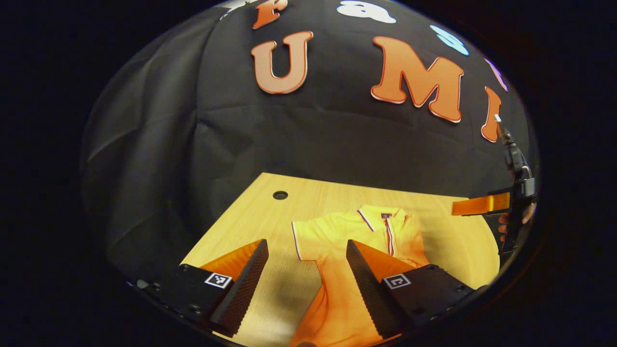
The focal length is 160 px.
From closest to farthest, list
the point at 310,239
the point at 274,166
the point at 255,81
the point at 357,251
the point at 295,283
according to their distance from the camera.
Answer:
the point at 357,251, the point at 295,283, the point at 310,239, the point at 255,81, the point at 274,166

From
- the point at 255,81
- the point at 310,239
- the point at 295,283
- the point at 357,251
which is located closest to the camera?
the point at 357,251

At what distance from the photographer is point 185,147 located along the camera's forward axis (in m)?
0.521

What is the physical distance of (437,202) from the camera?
452mm

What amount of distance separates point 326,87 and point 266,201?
46.4cm

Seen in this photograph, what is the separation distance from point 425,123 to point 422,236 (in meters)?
0.424

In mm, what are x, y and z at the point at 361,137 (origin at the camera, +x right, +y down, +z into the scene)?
(186, -158, 498)

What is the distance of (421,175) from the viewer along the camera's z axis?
0.504m

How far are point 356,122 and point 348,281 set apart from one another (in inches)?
20.19

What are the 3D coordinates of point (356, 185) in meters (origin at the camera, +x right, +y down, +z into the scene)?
(0.203, 0.039, 0.619)

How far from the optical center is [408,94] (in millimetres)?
355

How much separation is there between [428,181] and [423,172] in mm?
66

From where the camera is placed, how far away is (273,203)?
0.465 meters

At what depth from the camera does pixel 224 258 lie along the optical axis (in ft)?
0.320

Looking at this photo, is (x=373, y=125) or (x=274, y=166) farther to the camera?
(x=274, y=166)

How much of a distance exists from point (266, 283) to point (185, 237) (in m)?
0.655

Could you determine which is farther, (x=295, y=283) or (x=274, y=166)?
(x=274, y=166)

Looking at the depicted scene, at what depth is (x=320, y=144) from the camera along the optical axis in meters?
0.554

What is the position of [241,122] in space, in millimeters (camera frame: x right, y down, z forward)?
(-274, -259, 557)

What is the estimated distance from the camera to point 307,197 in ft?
1.639

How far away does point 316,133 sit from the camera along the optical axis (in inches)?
20.92

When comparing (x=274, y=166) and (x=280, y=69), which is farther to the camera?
(x=274, y=166)

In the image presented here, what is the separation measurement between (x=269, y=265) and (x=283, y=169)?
465 mm
